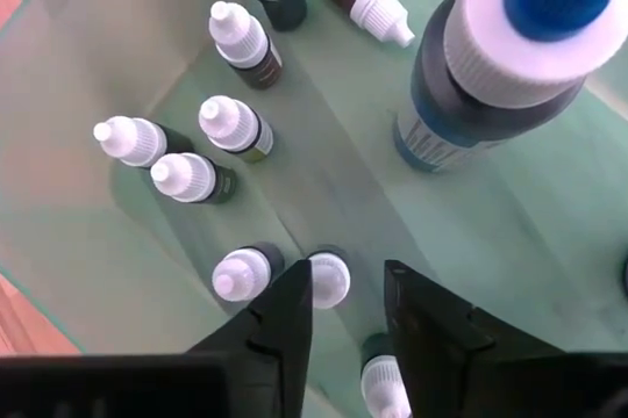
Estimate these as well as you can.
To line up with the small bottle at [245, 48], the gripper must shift left.
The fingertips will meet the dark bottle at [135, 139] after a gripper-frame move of 7.1 cm left, 3.4 cm up and 3.0 cm forward.
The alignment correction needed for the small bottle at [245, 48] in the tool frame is 3.5 cm left and 6.2 cm up.
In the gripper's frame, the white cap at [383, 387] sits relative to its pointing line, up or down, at 3.9 cm down.
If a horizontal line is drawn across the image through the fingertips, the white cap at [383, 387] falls below it.
